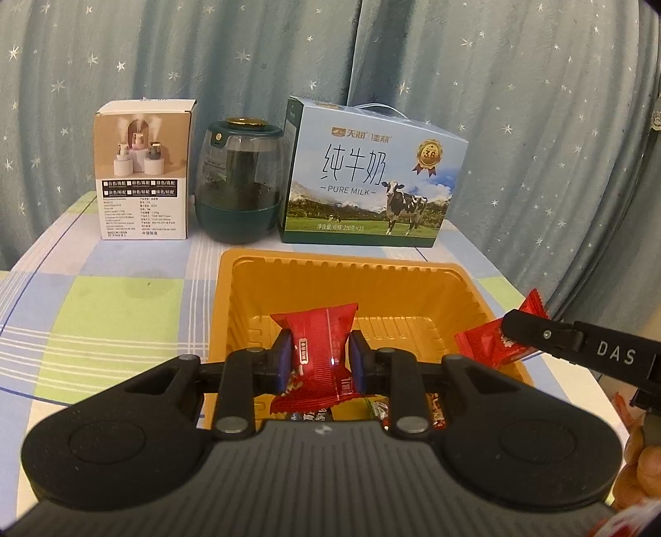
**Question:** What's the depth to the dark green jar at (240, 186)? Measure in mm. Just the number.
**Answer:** 373

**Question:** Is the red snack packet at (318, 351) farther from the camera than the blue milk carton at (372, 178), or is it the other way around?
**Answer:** blue milk carton

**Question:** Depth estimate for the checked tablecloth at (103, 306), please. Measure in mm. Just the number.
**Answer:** 274

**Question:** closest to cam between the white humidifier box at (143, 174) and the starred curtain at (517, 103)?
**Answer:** white humidifier box

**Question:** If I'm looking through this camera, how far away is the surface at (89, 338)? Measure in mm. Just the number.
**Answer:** 235

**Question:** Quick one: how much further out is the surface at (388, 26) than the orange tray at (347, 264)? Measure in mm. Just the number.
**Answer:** 146

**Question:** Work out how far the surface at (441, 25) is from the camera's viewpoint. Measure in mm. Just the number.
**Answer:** 473

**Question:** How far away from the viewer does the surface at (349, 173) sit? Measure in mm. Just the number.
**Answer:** 417

